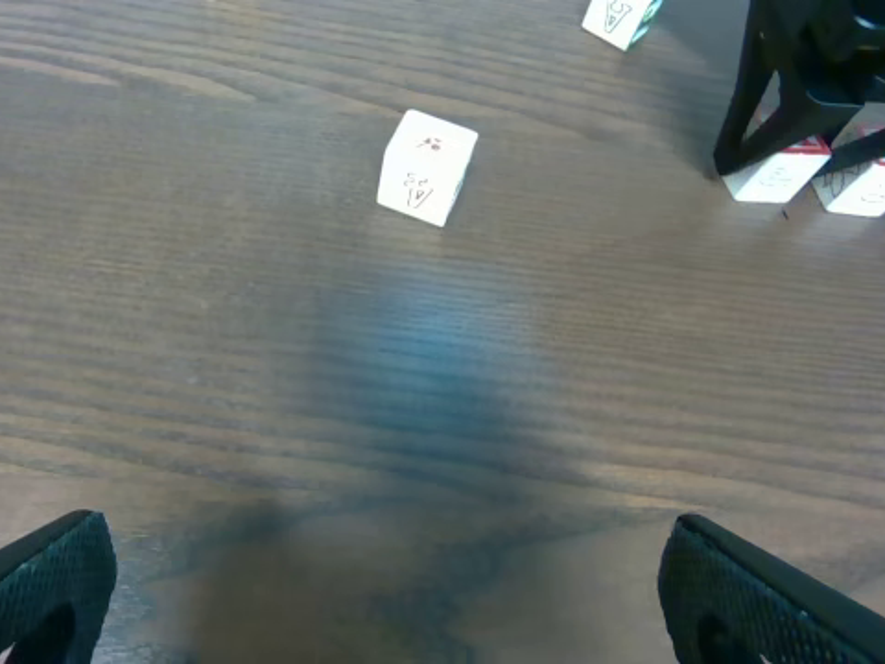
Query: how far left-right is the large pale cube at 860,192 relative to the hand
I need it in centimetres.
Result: 22.5 centimetres to the right
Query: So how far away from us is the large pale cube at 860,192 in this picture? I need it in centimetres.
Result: about 27.9 centimetres
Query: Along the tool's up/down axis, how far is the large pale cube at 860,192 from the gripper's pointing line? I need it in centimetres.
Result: 0.9 centimetres up
